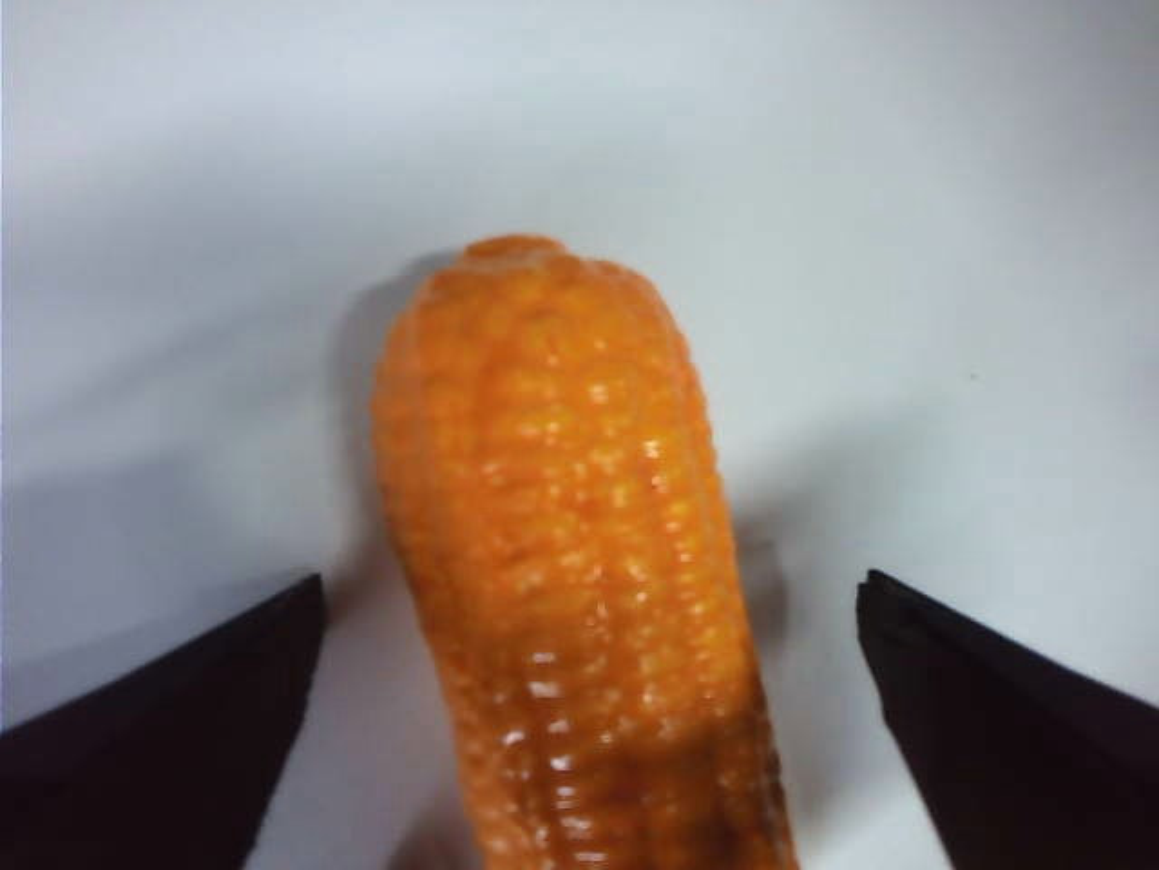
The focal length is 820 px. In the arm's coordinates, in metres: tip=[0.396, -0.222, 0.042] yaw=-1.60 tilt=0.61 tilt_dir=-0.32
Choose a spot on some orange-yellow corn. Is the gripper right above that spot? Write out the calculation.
Orange-yellow corn: at (580, 600)
Spot straight below the gripper: (592, 602)
Error right in the picture ≈ -0.007 m
Error up in the picture ≈ 0.000 m
Picture right, in the arm's axes = (cos(yaw), sin(yaw)) = (cos(-1.60), sin(-1.60)) = (-0.029, -1.000)
Picture up, in the arm's axes = (-sin(yaw), cos(yaw)) = (1.000, -0.029)
Move = error right × picture right + error up × picture up = -0.007 × (-0.029, -1.000) + 0.000 × (1.000, -0.029) = (0.000, 0.007) m
Goal = tip + move = (0.396, -0.222) + (0.000, 0.007) = (0.396, -0.215) m
Distance to move = √(0.000² + 0.007²) = 0.007 m
Lined up (within 0.02 m)? 0.007 < 0.02, so yes
